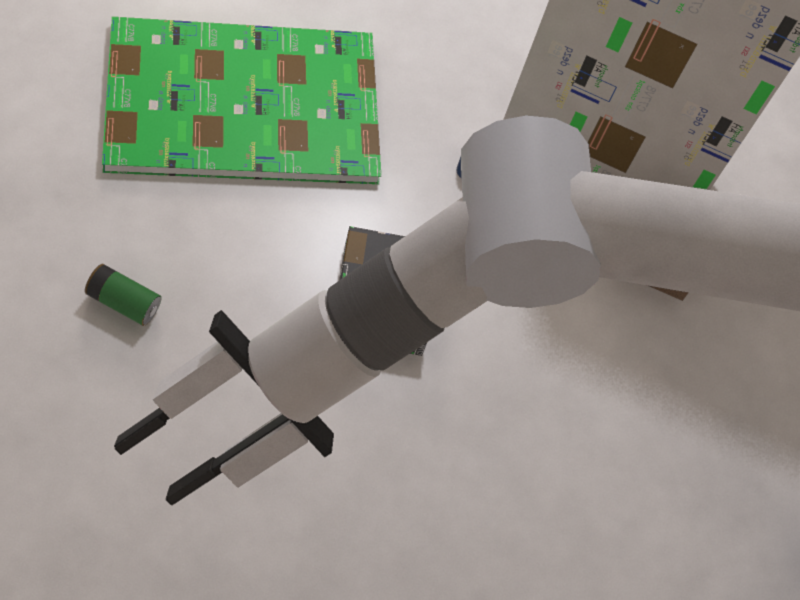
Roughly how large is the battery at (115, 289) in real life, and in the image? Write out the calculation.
True span ≈ 5.3 cm
Edge pixels: (90, 276), (155, 312)
Span in pixels = √((155 - 90)² + (312 - 276)²) = 74 px
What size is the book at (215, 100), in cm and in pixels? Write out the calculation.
True span ≈ 22.0 cm
Edge pixels: (107, 94), (377, 111)
Span in pixels = √((377 - 107)² + (111 - 94)²) = 271 px
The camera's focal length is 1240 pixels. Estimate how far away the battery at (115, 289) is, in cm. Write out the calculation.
Depth = focal length × true span / span in pixels = 1240 × 5.3 / 74 = 88.8 cm
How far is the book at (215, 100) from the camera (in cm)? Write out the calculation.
Depth = focal length × true span / span in pixels = 1240 × 22.0 / 271 = 100.7 cm
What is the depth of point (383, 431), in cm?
91.2
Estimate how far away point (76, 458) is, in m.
0.865
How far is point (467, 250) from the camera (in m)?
0.621
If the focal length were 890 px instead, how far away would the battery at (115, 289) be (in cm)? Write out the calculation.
Depth = focal length × true span / span in pixels = 890 × 5.3 / 74 = 63.7 cm
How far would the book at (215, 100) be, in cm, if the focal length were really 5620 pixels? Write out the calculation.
Depth = focal length × true span / span in pixels = 5620 × 22.0 / 271 = 456.2 cm
